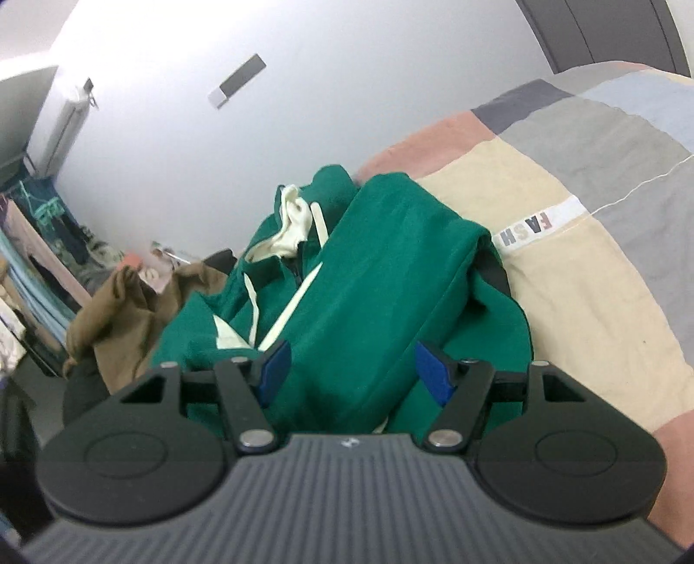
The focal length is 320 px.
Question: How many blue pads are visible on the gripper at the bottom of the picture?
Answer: Two.

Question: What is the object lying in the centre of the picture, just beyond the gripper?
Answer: A green hooded garment with white trim.

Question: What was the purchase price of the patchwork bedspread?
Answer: The photo cannot show its price.

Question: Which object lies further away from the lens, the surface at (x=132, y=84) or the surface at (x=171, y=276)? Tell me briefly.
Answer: That would be the surface at (x=132, y=84).

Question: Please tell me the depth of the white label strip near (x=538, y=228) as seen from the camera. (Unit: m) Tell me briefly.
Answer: Depth: 0.250 m.

